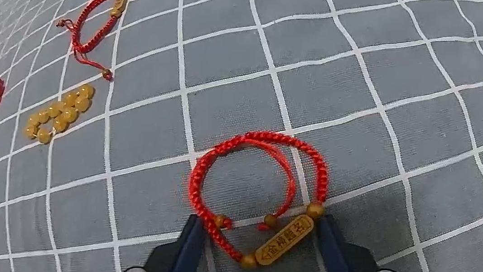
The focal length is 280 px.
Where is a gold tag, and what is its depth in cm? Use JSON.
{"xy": [301, 227], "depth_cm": 11.6}
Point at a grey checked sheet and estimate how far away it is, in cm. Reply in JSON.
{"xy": [449, 73], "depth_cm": 13.4}
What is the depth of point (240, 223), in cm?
12.2
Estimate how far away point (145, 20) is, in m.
0.172
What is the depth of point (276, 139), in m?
0.133
